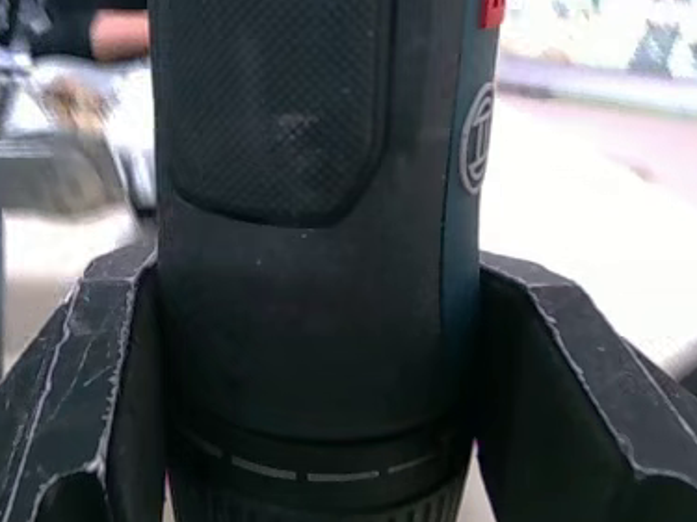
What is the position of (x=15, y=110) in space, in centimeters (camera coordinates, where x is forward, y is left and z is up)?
(27.4, 13.1, 5.9)

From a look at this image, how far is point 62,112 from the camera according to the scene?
273mm

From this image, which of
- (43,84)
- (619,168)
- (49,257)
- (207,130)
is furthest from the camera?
(619,168)

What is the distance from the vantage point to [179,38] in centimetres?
6.6

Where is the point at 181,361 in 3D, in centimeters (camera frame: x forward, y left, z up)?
(7.9, 1.8, -1.1)

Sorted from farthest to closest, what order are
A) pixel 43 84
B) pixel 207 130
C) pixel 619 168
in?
1. pixel 619 168
2. pixel 43 84
3. pixel 207 130

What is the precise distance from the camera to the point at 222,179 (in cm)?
6.8

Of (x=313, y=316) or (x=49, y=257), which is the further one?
(x=49, y=257)

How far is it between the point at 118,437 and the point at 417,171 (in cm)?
3.5

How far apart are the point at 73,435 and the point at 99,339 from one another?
11 millimetres

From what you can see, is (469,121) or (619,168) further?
(619,168)

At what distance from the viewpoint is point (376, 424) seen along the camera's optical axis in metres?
0.078

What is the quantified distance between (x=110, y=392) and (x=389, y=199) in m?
0.030

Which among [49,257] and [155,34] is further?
[49,257]

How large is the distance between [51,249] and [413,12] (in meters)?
0.346

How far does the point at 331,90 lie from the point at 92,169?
0.247 metres

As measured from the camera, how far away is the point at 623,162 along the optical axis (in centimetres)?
51.6

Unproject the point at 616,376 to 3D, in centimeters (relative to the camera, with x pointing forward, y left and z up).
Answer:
(6.8, -2.3, -1.0)

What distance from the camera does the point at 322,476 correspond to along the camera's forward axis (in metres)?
0.080

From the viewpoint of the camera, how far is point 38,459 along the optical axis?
57 millimetres

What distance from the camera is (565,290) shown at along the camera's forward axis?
3.13 inches

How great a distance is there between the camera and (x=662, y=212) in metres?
0.451
